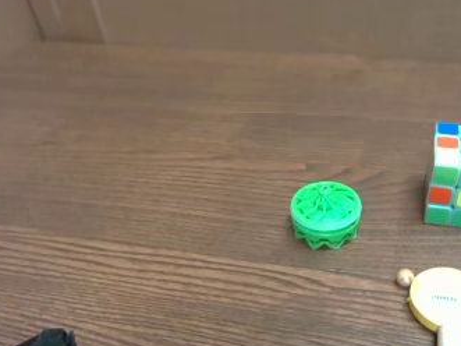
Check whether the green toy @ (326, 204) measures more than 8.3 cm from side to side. No.
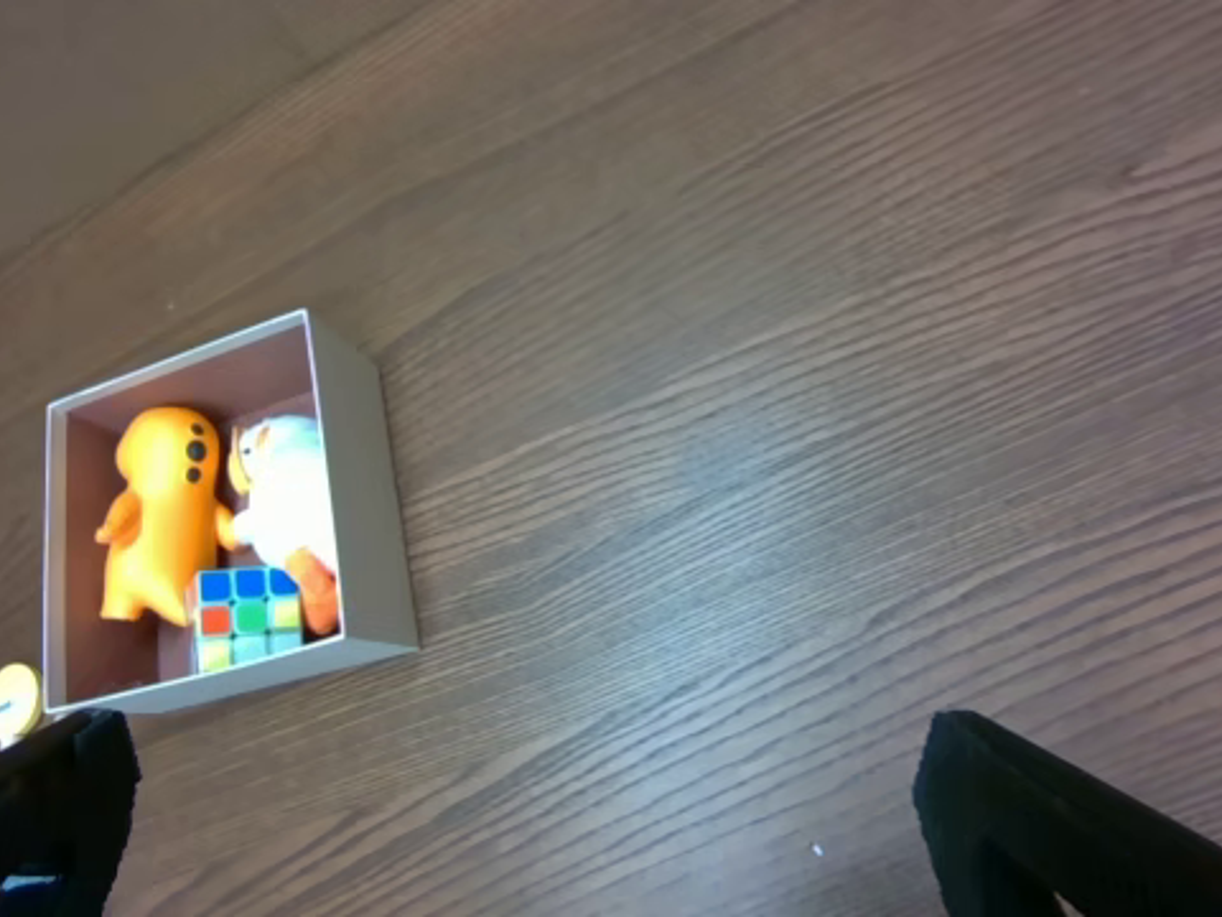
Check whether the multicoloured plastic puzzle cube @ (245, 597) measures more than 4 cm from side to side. Yes.
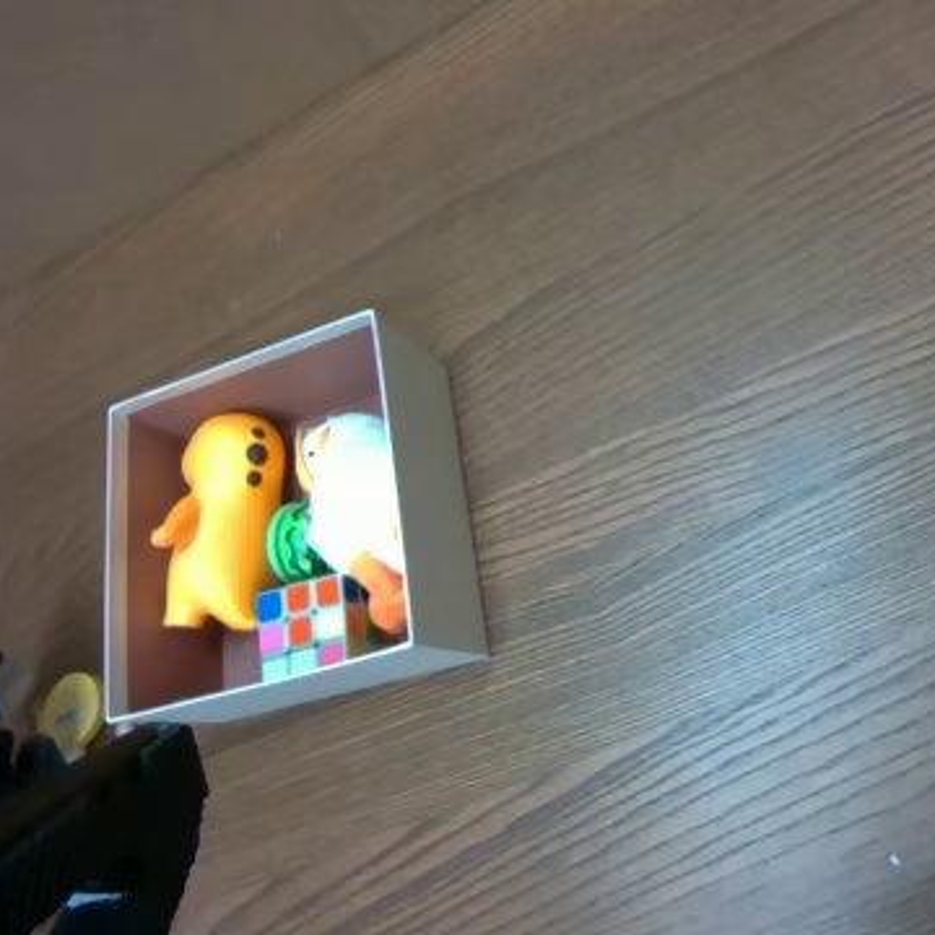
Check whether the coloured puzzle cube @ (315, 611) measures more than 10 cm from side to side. No.
